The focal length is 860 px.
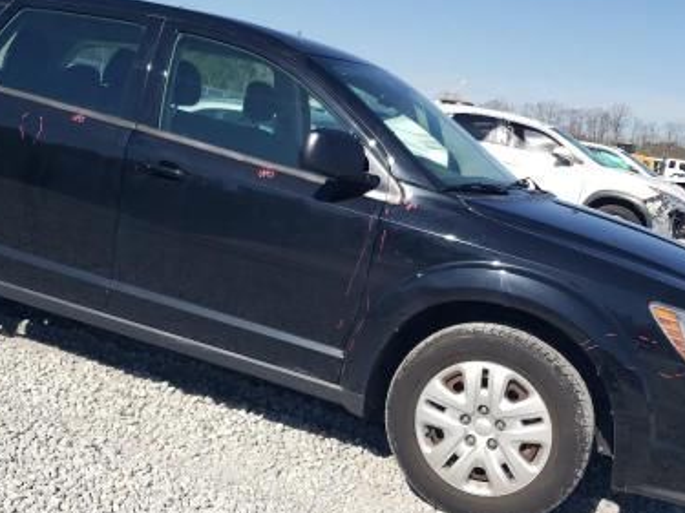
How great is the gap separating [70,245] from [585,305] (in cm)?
239

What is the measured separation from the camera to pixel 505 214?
367 centimetres

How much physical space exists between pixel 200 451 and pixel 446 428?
3.59ft

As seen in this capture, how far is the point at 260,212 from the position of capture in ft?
12.3

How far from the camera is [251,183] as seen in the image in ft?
12.4

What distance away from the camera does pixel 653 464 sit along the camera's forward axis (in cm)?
337

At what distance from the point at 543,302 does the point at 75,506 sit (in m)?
1.94

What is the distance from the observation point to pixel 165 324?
13.0ft

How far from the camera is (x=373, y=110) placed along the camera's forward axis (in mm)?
3897

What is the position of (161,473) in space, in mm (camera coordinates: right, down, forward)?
(-746, 896, 3497)

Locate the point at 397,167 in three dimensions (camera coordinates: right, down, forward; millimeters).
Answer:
(233, -385, 3709)

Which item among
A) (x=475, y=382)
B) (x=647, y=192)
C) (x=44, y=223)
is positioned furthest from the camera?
(x=647, y=192)

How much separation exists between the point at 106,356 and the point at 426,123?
2.15 meters

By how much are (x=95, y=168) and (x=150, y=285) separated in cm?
62

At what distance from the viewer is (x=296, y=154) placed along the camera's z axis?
3787mm

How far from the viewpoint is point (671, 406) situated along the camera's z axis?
3.32 metres

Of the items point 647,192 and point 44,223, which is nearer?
point 44,223

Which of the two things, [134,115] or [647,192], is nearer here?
[134,115]

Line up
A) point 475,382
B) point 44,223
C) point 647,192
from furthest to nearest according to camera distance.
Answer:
point 647,192 → point 44,223 → point 475,382

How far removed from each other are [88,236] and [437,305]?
1.71 meters

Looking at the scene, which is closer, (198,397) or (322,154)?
(322,154)

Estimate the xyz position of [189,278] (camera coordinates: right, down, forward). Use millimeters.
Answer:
(-703, 100, 3893)

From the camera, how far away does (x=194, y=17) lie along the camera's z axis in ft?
13.7
